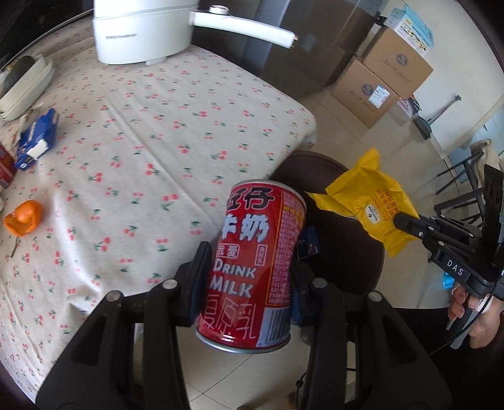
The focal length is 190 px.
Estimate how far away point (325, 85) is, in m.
0.909
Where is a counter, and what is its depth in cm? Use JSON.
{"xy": [157, 132], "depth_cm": 20.5}
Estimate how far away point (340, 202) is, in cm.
19.6
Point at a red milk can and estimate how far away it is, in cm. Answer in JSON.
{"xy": [255, 261], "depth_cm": 8.5}
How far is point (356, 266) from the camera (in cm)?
29.7
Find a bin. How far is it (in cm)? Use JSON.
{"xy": [356, 258], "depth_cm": 30.8}
